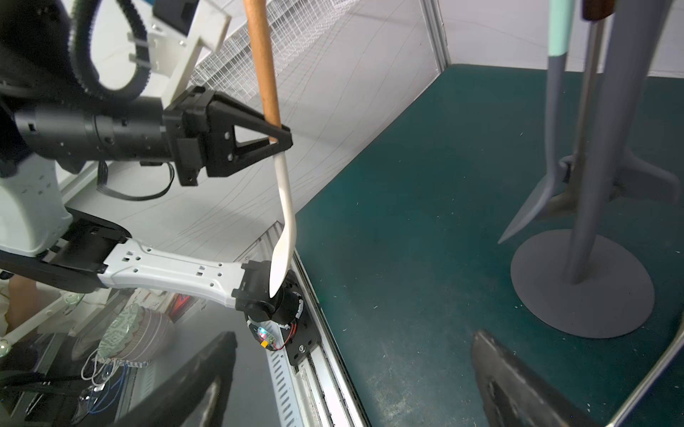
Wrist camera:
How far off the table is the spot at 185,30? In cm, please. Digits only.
42.5
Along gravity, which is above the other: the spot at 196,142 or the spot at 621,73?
spot at 196,142
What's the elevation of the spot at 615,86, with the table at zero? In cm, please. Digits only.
28.3
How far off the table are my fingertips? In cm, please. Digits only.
31.4
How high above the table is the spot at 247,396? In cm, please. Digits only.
0.0
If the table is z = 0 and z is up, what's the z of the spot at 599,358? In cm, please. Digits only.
0.0
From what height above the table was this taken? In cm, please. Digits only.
40.6
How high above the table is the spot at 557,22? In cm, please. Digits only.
31.7
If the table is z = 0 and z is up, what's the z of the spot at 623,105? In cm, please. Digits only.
27.0
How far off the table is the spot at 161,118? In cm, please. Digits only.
39.3
